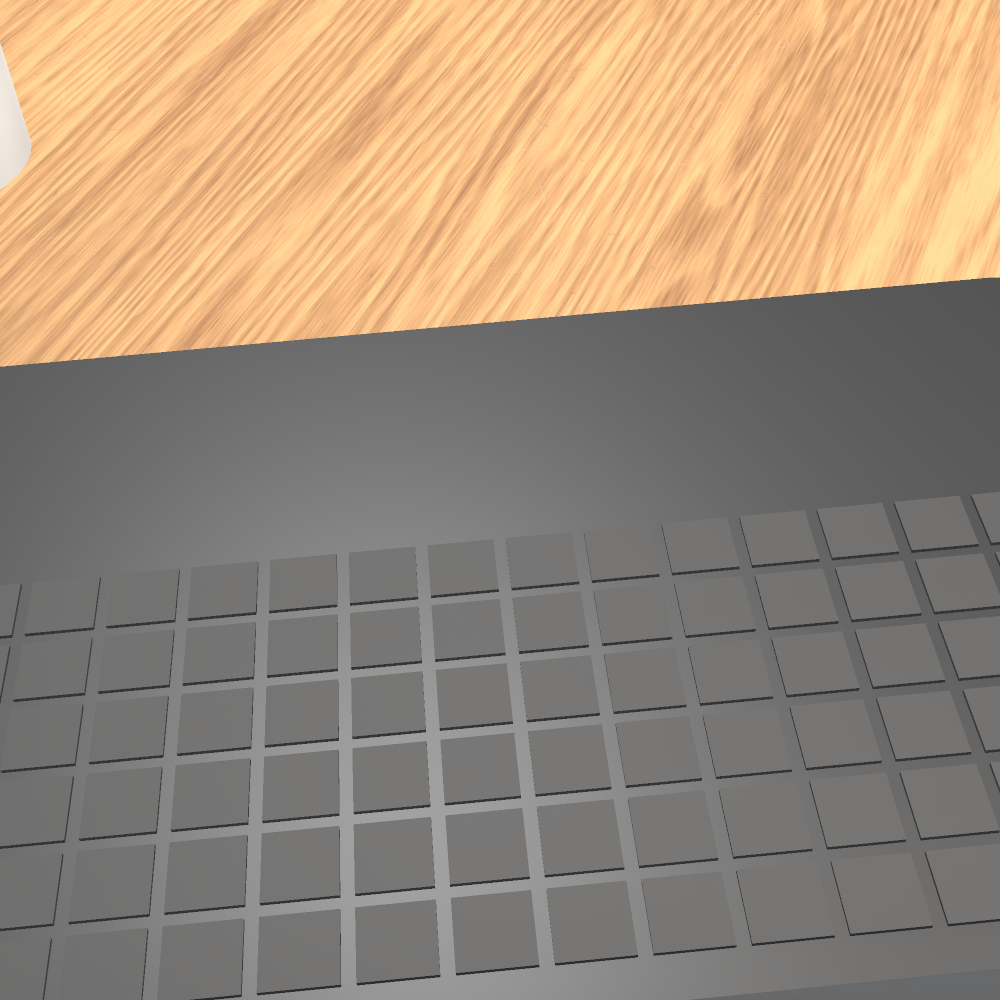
What is the depth value of the surface at <754, 741>? [millimetres] Roughly is fine. Reply in plain English.
The surface at <754, 741> sits 321 mm from the camera.
What is the depth value of the surface at <763, 876>? [millimetres] Roughly is fine. Reply in plain English.
The surface at <763, 876> sits 299 mm from the camera.
What is the depth value of the surface at <865, 954>? [millimetres] Roughly is fine. Reply in plain English.
The surface at <865, 954> sits 288 mm from the camera.
What is the depth value of the surface at <358, 633>? [millimetres] Roughly is fine. Reply in plain English.
The surface at <358, 633> sits 347 mm from the camera.
What is the depth value of the surface at <119, 775>? [millimetres] Roughly is fine. Reply in plain English.
The surface at <119, 775> sits 323 mm from the camera.
What is the depth value of the surface at <629, 147>? [millimetres] Roughly is fine. Reply in plain English.
The surface at <629, 147> sits 503 mm from the camera.
